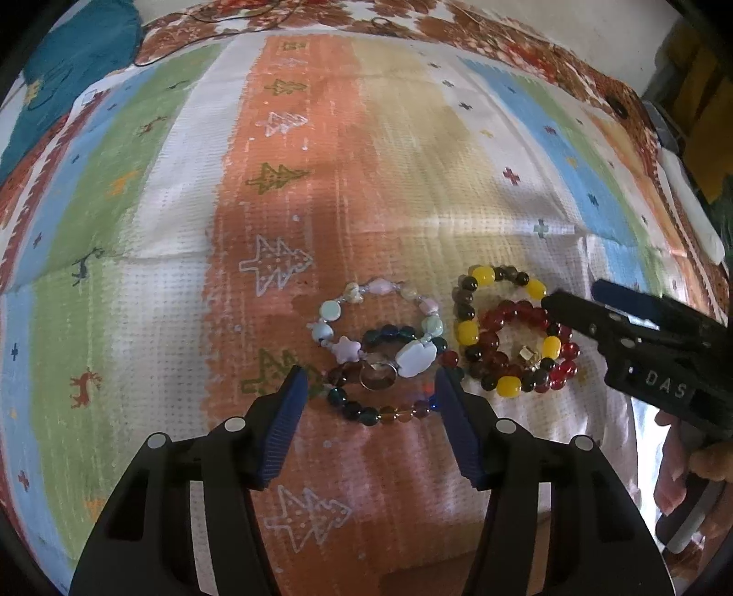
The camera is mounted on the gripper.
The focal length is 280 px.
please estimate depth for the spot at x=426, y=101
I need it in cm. 23.2
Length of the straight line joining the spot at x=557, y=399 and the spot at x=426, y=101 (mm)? 290
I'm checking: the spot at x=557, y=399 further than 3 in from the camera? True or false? true
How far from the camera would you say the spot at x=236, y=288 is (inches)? 5.5
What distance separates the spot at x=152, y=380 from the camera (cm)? 11.1
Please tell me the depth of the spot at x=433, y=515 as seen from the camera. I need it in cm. 11.5
